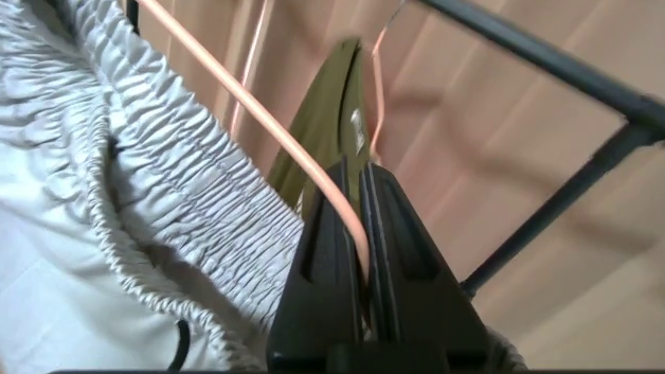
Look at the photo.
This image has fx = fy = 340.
| estimated depth of the spot at pixel (453, 107) | 0.507 metres |
| the spot at pixel (649, 23) z distance from camera | 0.371 metres |
| range the spot at pixel (573, 40) to the spot at pixel (575, 351) | 0.567 metres |
